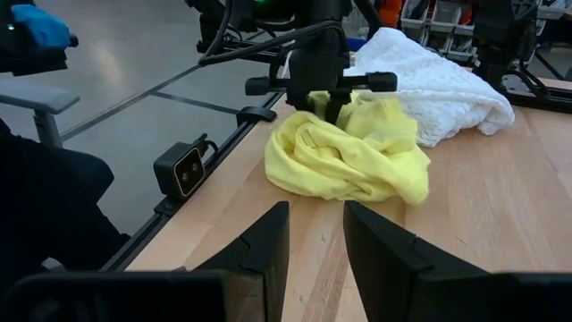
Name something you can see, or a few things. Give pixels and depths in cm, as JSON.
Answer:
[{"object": "cloth", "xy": [349, 170], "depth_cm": 31.2}]

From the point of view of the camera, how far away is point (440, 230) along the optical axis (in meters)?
0.302

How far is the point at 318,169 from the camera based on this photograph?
323 mm

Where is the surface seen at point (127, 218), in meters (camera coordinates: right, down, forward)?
(-0.735, 0.259, 1.321)

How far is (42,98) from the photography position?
75.6cm

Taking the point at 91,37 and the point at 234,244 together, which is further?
the point at 91,37

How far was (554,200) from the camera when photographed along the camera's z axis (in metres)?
0.342

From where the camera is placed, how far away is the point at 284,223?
8.5 cm

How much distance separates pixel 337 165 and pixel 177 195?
0.175 metres

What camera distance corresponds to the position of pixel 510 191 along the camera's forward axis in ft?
1.156

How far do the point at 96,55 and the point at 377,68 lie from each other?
3.366 m

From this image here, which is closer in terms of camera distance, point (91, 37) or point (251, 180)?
point (251, 180)

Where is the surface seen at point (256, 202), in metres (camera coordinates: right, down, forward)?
(-0.035, 0.045, 0.325)

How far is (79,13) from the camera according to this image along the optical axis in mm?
4060

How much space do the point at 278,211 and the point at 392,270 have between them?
0.039 meters

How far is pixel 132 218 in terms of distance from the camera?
52.04 inches

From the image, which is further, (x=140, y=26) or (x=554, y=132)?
(x=140, y=26)

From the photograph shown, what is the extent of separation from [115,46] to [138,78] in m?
1.033
